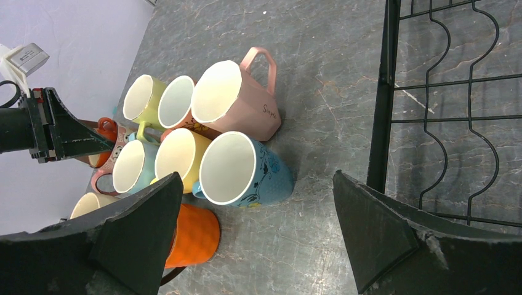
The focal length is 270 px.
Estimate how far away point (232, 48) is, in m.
0.510
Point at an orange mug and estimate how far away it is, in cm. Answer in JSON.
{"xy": [196, 235], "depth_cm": 35.5}
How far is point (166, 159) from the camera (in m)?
0.366
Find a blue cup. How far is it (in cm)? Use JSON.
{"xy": [232, 157], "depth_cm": 31.8}
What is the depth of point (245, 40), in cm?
49.5
